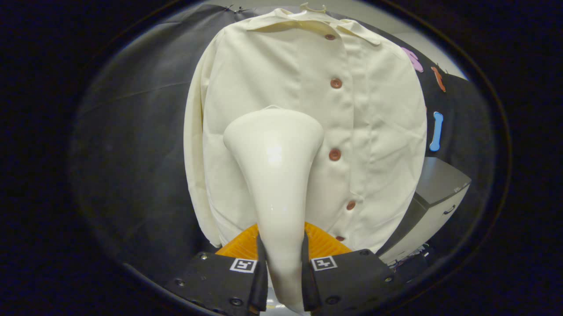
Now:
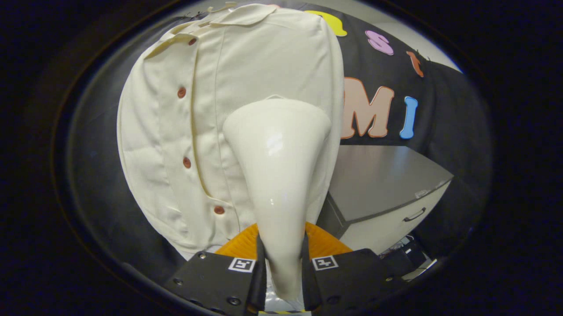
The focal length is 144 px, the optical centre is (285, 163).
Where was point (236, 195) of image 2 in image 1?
[372, 190]
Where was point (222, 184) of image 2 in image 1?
[366, 179]
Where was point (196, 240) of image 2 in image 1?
hidden
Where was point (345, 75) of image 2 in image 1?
hidden
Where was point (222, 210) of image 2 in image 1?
[353, 207]
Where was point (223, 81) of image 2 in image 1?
[378, 88]
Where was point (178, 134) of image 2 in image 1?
[334, 122]
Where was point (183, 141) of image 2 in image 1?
[340, 131]
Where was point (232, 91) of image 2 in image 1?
[386, 99]
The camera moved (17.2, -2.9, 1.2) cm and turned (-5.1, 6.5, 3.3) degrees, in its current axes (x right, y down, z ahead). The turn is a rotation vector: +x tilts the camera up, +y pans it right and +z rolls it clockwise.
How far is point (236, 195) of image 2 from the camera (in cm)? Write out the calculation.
In image 1: (372, 190)
Lens distortion: too large to triangulate
Estimated depth ≈ 18.2 cm
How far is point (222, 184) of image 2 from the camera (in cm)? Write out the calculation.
In image 1: (366, 179)
Lens distortion: too large to triangulate
Estimated depth ≈ 17.4 cm
